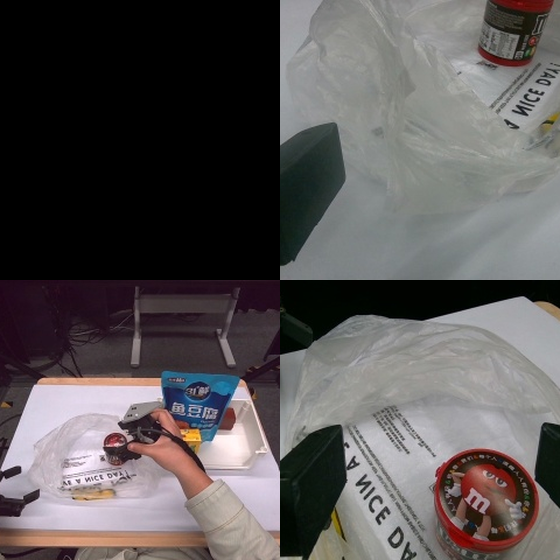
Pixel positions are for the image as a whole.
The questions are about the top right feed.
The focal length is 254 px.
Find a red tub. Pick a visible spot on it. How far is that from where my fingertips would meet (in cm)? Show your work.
Where the fingertips would meet: at (469, 154), depth ≈ 11.2 cm
Red tub: at (515, 29), depth ≈ 24.9 cm
Forward = object depth − fingertip depth = 24.9 − 11.2 = 13.7 cm
Right of the fingertips ≈ 5.8 cm
Down from the fingertips ≈ -11.5 cm
Total distance = √(forward² + right² + down²) = √(13.7² + 5.8² + (-11.5)²) = 18.8 cm
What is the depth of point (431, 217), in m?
0.148
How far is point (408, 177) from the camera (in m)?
0.107
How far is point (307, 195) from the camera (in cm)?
6.6
